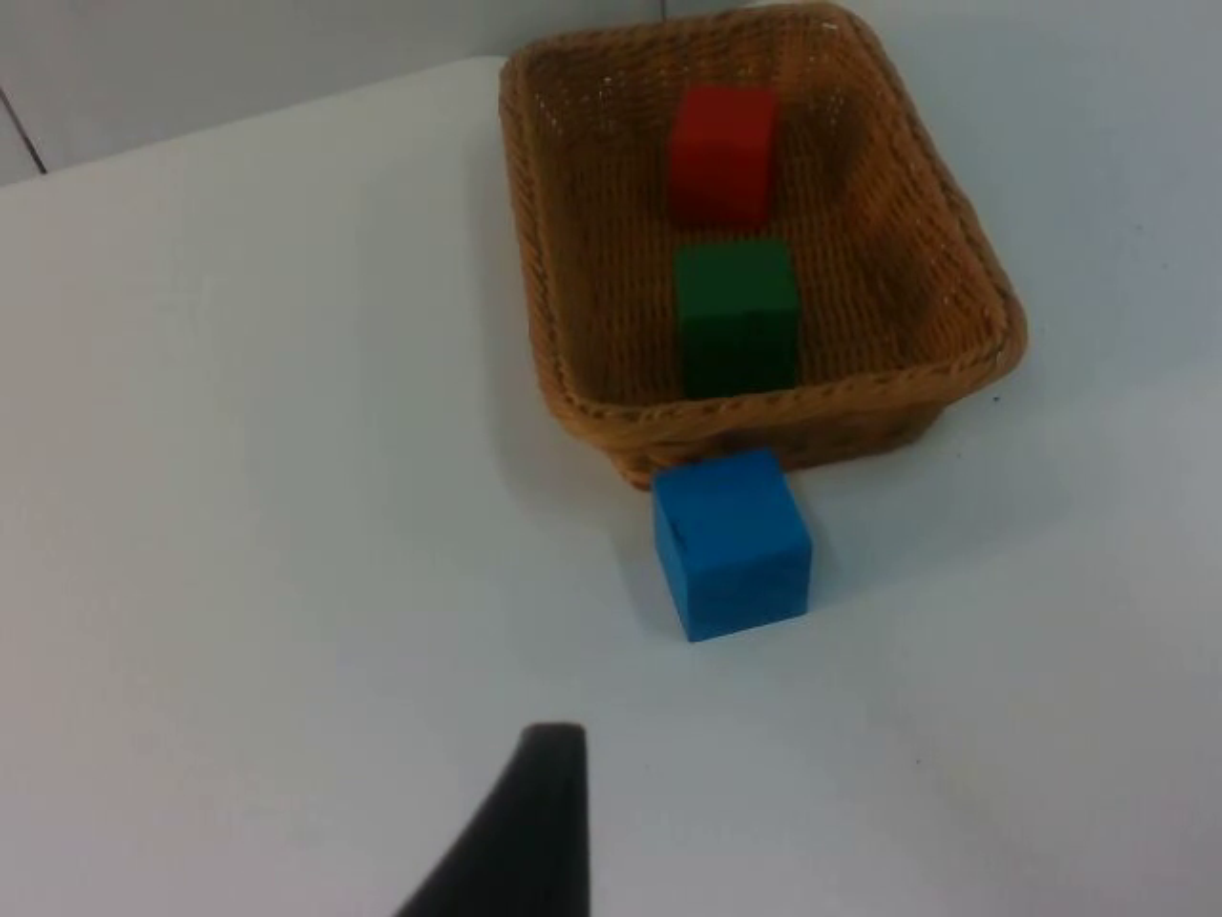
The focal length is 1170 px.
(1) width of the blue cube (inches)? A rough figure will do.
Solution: 2
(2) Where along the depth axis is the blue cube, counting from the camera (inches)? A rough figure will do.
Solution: 17
